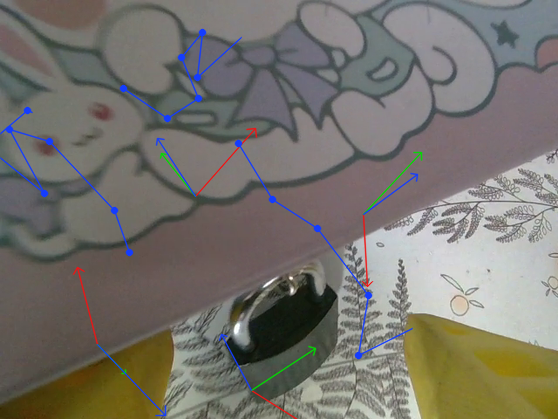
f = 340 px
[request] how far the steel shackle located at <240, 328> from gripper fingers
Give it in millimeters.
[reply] 15
